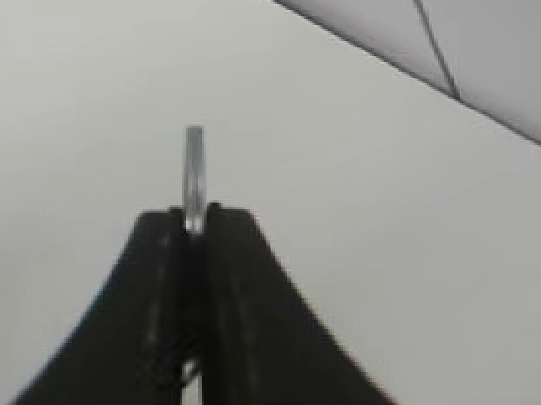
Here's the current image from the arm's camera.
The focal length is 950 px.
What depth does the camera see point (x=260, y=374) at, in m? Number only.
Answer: 0.084
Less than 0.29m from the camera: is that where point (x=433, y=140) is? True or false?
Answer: False
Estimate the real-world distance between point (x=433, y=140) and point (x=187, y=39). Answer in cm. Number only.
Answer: 17.6
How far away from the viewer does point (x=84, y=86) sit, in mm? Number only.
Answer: 532
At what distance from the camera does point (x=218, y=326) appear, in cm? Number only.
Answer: 9.2
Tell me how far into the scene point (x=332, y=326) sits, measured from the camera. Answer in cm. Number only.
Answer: 36.5
